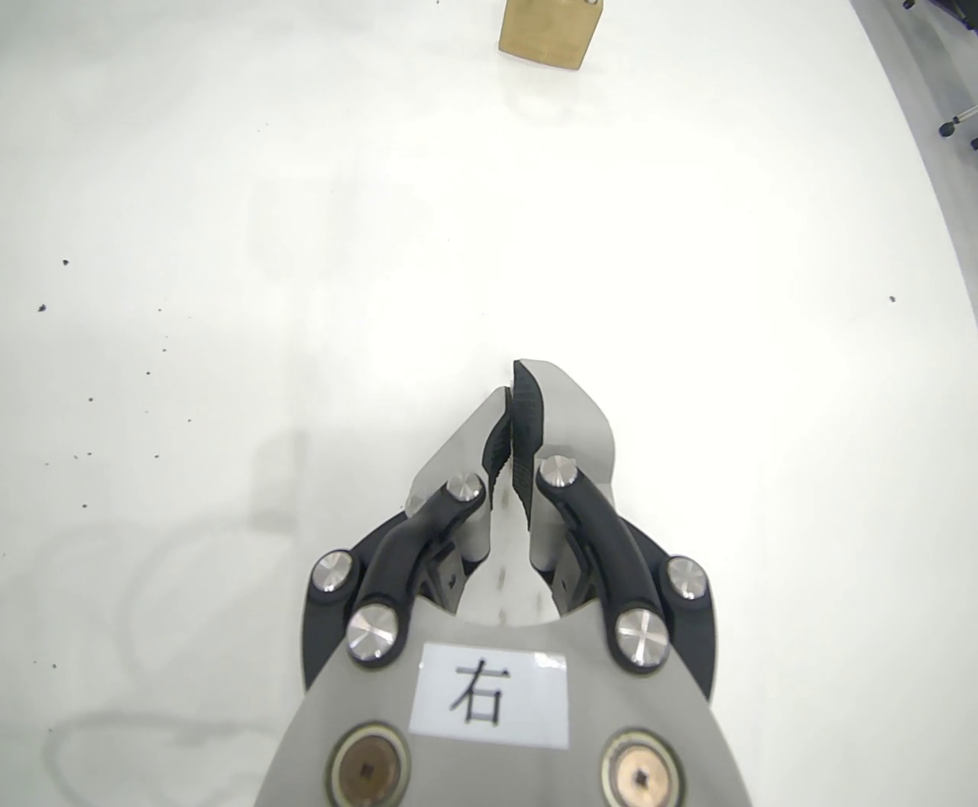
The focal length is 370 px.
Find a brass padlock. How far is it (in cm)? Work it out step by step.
Pixel: (550, 33)
Edges: (502, 20), (592, 36)
Size in the image = sqrt((592 - 502)^2 + (36 - 20)^2) = 91 px
True size: about 4.4 cm
Depth = focal length * true size / size in the image = 370 * 4.4 / 91 = 17.9 cm
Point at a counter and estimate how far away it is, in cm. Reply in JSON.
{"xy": [230, 231], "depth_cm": 14.3}
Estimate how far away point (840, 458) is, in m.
0.167
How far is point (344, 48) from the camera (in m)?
0.166
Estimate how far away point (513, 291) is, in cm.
15.5
